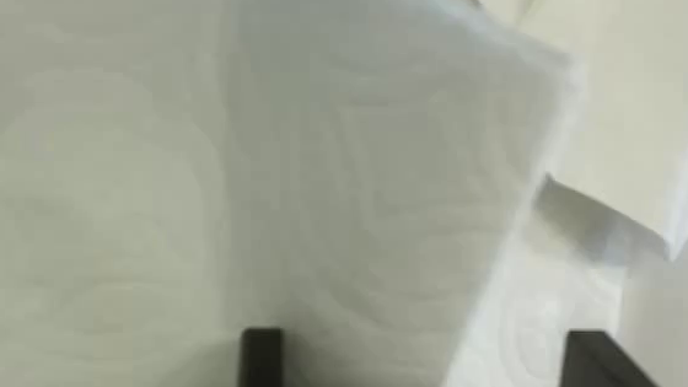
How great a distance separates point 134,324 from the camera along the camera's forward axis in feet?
0.562

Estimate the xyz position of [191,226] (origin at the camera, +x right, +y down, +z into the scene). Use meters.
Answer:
(-0.030, 0.006, 0.173)

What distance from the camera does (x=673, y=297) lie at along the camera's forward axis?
0.290 m

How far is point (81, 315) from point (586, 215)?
0.491 ft

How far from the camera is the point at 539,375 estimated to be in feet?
0.865

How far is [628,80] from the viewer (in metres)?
0.250

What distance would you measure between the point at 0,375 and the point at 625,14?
0.179m

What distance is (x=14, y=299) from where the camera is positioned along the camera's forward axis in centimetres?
17.0

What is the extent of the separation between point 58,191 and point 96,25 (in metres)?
0.032

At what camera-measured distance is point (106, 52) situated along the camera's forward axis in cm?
17.3

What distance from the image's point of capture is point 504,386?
10.12 inches

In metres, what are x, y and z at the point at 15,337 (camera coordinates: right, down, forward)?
(-0.064, 0.028, 0.170)

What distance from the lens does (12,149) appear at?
17.0cm

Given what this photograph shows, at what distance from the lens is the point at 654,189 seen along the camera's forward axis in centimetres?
25.5

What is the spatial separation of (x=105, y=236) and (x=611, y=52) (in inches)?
5.66

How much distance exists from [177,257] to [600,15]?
0.436 feet

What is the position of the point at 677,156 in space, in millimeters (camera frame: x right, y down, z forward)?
(89, -9, 257)
